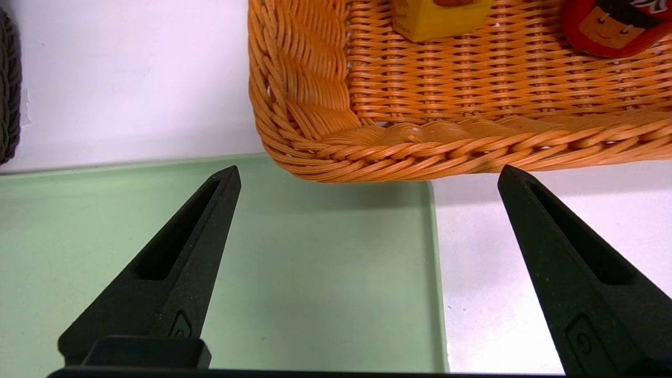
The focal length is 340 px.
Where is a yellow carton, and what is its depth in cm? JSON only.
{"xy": [426, 19], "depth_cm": 19.6}
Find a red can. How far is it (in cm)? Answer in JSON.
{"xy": [612, 28], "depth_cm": 17.5}
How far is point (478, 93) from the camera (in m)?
0.21
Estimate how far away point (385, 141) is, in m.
0.16
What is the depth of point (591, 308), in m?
0.07
